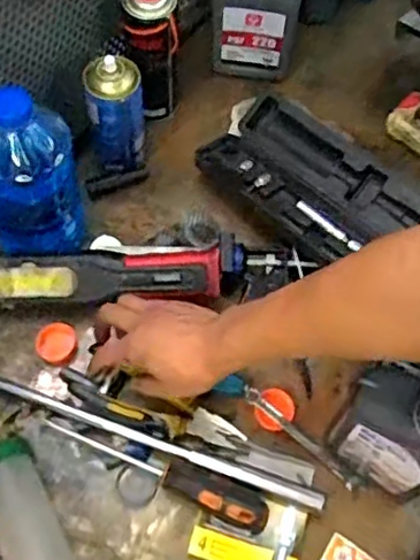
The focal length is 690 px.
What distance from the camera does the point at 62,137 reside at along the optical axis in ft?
2.262

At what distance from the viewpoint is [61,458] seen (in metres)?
0.717

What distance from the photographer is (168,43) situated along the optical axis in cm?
79.1

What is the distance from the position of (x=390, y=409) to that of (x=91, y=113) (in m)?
0.462

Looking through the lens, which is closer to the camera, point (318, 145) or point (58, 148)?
point (58, 148)

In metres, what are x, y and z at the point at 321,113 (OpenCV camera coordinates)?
(0.157, -0.234, 0.944)

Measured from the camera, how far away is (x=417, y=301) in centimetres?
45.2

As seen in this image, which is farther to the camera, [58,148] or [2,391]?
[2,391]

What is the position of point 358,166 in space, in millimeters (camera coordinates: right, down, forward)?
(183, -140, 833)

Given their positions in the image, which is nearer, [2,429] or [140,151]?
[2,429]

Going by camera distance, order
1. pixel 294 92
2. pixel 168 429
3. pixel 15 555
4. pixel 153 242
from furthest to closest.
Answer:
1. pixel 294 92
2. pixel 153 242
3. pixel 168 429
4. pixel 15 555

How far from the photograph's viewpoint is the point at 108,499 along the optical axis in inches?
28.66

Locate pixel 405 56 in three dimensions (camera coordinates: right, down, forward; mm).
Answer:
(292, -332, 983)

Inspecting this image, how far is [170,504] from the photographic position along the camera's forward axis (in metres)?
0.755

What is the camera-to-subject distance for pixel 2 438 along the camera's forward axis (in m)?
0.724

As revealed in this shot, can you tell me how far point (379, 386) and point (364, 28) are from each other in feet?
1.931

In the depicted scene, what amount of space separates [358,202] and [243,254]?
5.96 inches

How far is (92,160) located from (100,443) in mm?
329

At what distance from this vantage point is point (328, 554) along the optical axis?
723 mm

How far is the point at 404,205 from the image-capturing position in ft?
2.613

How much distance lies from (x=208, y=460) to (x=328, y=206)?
31.7 centimetres

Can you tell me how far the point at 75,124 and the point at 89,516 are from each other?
1.362 ft

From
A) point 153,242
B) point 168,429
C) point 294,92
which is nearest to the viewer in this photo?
point 168,429
